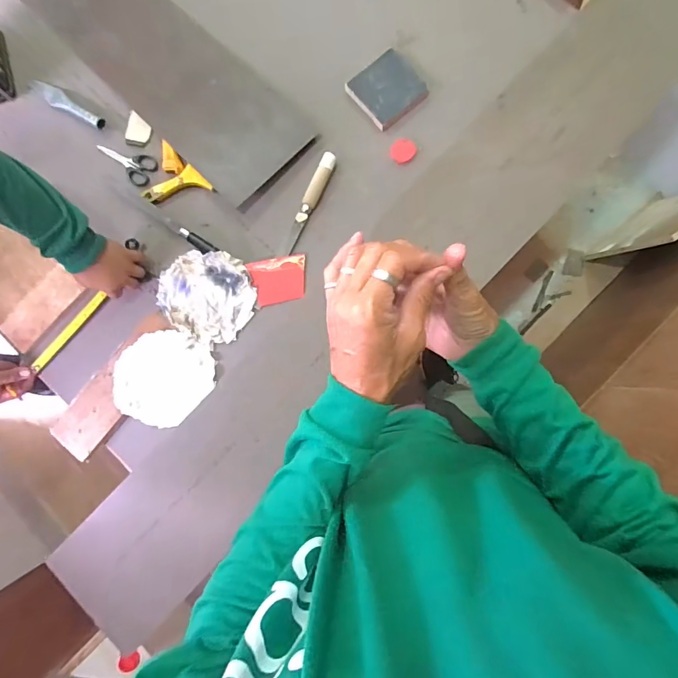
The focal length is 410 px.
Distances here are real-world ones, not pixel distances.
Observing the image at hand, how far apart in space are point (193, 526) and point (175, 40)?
0.97m

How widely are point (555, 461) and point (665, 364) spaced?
538 mm

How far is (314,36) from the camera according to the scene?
885 millimetres

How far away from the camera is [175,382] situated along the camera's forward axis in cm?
76.8

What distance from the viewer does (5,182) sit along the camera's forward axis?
0.59m

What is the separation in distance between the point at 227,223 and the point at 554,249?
1083mm

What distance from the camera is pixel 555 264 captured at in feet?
4.49

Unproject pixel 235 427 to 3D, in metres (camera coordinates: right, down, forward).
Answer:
(-0.190, 0.161, 0.757)

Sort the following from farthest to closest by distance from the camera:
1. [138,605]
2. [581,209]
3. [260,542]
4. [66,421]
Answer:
[581,209], [66,421], [138,605], [260,542]

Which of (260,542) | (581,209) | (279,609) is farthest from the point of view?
(581,209)

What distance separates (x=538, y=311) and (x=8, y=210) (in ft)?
4.51

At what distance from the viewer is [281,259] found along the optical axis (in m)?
0.78

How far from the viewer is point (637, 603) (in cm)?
18.3

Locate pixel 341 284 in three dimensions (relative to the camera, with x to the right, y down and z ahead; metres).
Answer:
(0.002, -0.042, 0.315)

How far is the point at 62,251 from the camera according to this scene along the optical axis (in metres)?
0.66

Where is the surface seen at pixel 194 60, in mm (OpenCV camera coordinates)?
(-300, -578, 858)

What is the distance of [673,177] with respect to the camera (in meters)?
1.23

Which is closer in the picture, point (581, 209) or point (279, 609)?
point (279, 609)

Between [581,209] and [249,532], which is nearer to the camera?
[249,532]

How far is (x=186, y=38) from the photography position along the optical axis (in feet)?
2.85

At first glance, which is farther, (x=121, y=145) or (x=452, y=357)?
(x=121, y=145)

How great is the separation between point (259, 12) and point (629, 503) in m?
1.09

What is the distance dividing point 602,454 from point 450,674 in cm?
25.5
